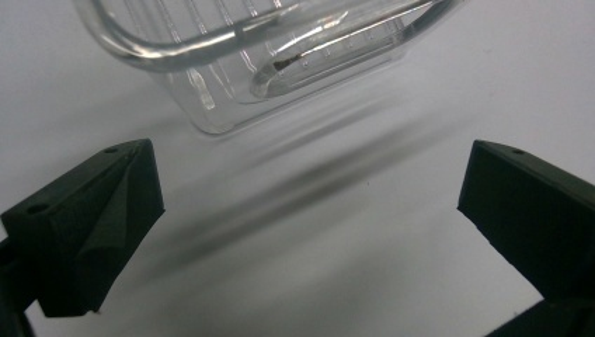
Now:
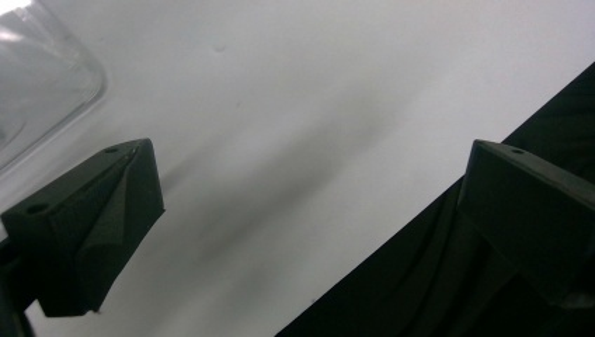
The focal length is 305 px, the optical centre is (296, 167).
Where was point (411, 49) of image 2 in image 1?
out of view
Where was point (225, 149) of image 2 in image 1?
[476, 126]
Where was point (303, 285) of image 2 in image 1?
[513, 288]
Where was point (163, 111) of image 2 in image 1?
[440, 81]
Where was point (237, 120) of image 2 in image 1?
[490, 105]
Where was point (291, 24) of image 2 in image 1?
[542, 44]
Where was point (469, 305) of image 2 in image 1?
out of view
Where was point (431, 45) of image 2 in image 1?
out of view
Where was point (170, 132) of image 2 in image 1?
[440, 99]
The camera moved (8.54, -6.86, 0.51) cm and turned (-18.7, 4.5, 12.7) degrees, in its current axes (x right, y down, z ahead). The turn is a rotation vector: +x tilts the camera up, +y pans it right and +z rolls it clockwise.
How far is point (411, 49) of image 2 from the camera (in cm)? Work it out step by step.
Match in image 1: out of view, so can't triangulate
Depth by eye ~ 12.9 cm
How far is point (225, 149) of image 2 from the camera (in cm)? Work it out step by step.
Match in image 1: (476, 126)
Lens distortion: small
With the camera's turn undone = (476, 126) rotated by (18.7, -4.5, -12.7) degrees = (439, -20)
Disparity in x = 439 - 225 = 214 px
Pixels from centre = 439 - 296 = 143 px
Depth = (focal length * move right - pixels from centre * move ahead) / disparity = (305 * 8.54 - 143 * 0.51) / 214 = (2604.7 - 72.93) / 214 = 2531.77 / 214 = 11.8 cm
